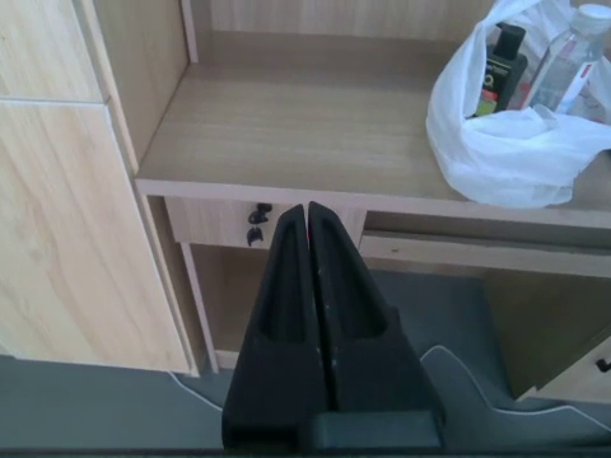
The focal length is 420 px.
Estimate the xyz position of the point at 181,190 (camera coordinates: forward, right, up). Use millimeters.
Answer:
(544, -167, 52)

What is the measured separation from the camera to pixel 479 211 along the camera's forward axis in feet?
1.88

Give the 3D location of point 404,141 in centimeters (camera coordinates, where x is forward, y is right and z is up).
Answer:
(63.8, 14.3, 12.9)

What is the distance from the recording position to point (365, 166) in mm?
596

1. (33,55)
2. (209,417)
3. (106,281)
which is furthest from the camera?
(209,417)

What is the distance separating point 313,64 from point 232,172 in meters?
0.32

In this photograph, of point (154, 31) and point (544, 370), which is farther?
point (544, 370)

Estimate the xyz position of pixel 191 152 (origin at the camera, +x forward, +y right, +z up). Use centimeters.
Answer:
(57.8, -16.2, 10.9)

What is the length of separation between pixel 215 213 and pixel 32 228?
28.0 cm

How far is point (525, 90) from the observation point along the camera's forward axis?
661mm

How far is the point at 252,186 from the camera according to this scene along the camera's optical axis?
0.55m

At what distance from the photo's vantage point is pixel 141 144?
0.55 meters

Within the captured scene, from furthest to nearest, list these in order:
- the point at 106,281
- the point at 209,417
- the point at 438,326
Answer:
the point at 438,326, the point at 209,417, the point at 106,281

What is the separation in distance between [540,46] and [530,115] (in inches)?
8.61

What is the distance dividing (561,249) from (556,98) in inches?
8.82

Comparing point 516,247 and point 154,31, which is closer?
point 154,31

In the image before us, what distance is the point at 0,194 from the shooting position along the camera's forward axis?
0.54 meters

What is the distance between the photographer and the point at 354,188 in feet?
1.84

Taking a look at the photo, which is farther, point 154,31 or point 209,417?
point 209,417

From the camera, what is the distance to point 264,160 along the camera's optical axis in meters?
0.58

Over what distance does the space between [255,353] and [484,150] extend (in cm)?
51.4

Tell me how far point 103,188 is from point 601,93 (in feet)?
2.31

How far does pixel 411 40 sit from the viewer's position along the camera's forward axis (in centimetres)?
84.2
